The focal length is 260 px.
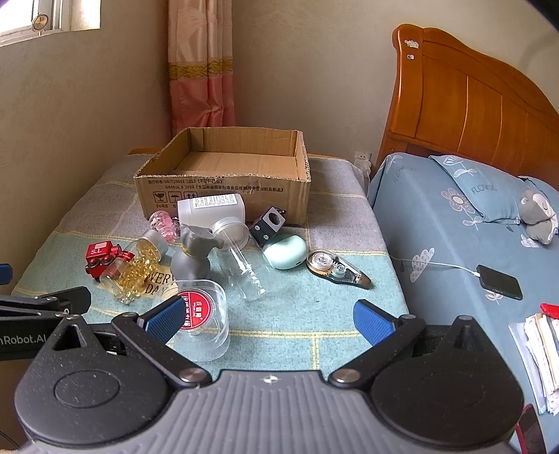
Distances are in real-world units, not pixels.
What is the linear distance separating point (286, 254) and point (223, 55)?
0.817 metres

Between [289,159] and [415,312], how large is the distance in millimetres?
545

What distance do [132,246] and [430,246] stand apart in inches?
27.53

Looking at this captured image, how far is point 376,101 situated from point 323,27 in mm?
421

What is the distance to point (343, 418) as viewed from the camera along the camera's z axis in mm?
42

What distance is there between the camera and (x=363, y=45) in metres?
0.841

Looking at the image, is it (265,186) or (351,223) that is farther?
(351,223)

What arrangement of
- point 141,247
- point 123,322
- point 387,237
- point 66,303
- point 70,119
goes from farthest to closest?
point 387,237, point 70,119, point 141,247, point 66,303, point 123,322

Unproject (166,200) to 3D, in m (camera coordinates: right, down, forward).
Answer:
(-0.148, -0.057, 0.351)

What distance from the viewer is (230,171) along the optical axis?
0.472 m

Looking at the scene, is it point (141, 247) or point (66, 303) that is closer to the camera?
point (66, 303)

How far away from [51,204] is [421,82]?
1.277m

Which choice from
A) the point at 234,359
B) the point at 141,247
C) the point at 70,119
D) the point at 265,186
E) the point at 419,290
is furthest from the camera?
the point at 419,290

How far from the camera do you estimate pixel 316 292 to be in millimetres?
296

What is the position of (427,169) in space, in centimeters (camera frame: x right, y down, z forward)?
(62.2, -27.6, 86.1)

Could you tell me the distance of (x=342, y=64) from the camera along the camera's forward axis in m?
0.920

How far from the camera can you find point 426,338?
7.6 centimetres

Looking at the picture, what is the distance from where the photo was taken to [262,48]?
906 mm

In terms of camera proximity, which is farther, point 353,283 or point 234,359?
point 353,283

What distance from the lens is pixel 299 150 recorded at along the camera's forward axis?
18.45 inches

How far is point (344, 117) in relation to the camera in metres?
1.083

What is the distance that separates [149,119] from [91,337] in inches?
33.95

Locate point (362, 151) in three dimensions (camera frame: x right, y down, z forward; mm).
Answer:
(463, -441, 1186)
